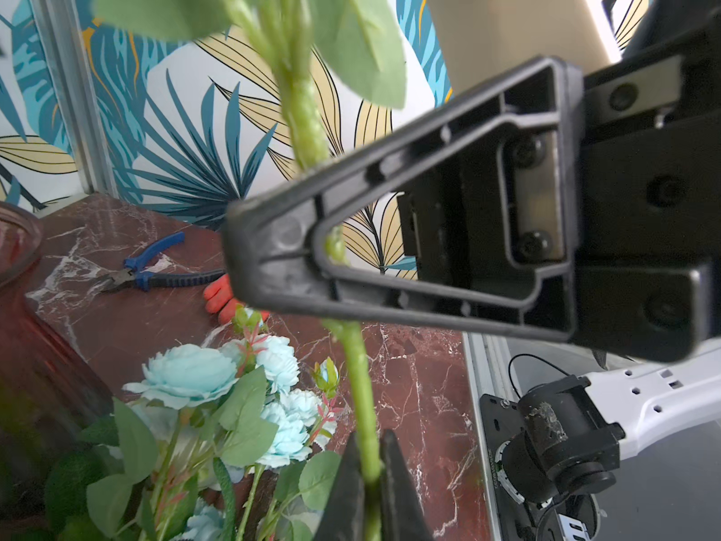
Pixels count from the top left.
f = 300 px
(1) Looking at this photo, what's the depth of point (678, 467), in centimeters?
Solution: The depth is 44.9 centimeters.
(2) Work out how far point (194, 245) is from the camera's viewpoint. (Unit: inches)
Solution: About 21.1 inches from the camera.
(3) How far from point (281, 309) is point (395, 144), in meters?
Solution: Close to 0.036 meters.
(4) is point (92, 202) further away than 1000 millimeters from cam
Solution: No
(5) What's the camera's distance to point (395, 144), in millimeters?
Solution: Roughly 59 millimeters.
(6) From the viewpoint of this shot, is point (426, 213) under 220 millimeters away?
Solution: Yes
